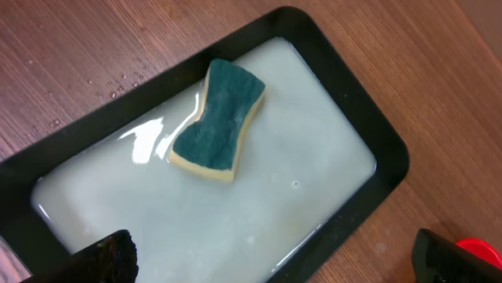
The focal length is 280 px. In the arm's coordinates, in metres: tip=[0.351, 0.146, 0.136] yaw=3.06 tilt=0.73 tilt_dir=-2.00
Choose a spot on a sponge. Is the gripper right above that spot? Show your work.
Sponge: at (206, 148)
Going straight down, the gripper lands at: (222, 223)
Error right in the picture ≈ -0.018 m
Error up in the picture ≈ 0.057 m
Picture right, in the arm's axes = (cos(yaw), sin(yaw)) = (cos(3.06), sin(3.06)) = (-0.997, 0.082)
Picture up, in the arm's axes = (-sin(yaw), cos(yaw)) = (-0.082, -0.997)
Move = error right * picture right + error up * picture up = -0.018 * (-0.997, 0.082) + 0.057 * (-0.082, -0.997) = (0.013, -0.058) m
New position = tip + move = (0.351, 0.146) + (0.013, -0.058) = (0.364, 0.088) m
Length of the move = sqrt(0.013^2 + (-0.058)^2) = 0.059 m
Lined up (within 0.02 m)? 0.059 >= 0.02, so no
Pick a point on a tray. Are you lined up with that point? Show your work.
Tray: at (286, 24)
Going straight down, the gripper lands at: (222, 223)
Error right in the picture ≈ 0.051 m
Error up in the picture ≈ 0.186 m
Picture right, in the arm's axes = (cos(yaw), sin(yaw)) = (cos(3.06), sin(3.06)) = (-0.997, 0.082)
Picture up, in the arm's axes = (-sin(yaw), cos(yaw)) = (-0.082, -0.997)
Move = error right * picture right + error up * picture up = 0.051 * (-0.997, 0.082) + 0.186 * (-0.082, -0.997) = (-0.066, -0.181) m
New position = tip + move = (0.351, 0.146) + (-0.066, -0.181) = (0.285, -0.035) m
Length of the move = sqrt((-0.066)^2 + (-0.181)^2) = 0.193 m
Lined up (within 0.02 m)? 0.193 >= 0.02, so no
